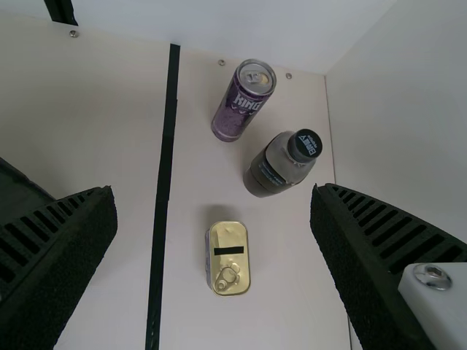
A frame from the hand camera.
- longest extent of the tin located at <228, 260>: 3.9 inches
